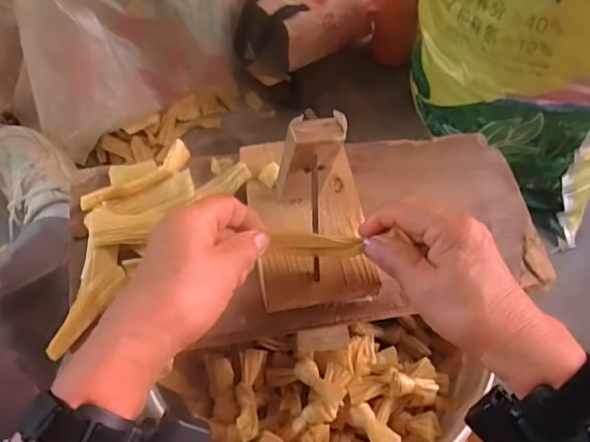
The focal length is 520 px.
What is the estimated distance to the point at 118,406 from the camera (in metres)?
0.277

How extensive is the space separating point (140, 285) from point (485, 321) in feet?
0.654

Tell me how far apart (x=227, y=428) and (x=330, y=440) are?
0.286 feet

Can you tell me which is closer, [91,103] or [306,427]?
[306,427]

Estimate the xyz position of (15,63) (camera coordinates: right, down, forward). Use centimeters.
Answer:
(-41.7, -23.6, 78.9)

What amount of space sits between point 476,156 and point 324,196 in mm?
166

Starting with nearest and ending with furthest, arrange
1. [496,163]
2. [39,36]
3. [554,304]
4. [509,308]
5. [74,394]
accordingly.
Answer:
1. [74,394]
2. [509,308]
3. [496,163]
4. [39,36]
5. [554,304]

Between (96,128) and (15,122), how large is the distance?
5.04 inches

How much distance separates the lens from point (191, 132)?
0.870 metres

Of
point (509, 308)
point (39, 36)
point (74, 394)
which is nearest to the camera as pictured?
point (74, 394)

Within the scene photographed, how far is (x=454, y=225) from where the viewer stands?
323mm

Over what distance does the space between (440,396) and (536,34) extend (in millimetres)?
421

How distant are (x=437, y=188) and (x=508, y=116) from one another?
0.308 m

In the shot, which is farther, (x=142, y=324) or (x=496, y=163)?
(x=496, y=163)

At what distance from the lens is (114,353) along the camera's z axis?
0.895 ft

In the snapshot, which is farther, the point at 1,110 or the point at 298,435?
the point at 1,110

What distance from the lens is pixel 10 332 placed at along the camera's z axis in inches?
16.70

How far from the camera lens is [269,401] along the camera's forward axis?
439mm

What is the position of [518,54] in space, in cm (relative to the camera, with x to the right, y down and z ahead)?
(27.1, -20.2, 62.2)

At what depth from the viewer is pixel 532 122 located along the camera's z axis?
70.2 cm

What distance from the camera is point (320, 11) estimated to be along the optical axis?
0.854m

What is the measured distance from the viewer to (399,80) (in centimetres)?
95.4

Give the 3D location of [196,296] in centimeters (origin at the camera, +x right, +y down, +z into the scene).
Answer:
(-5.6, 4.3, 29.8)
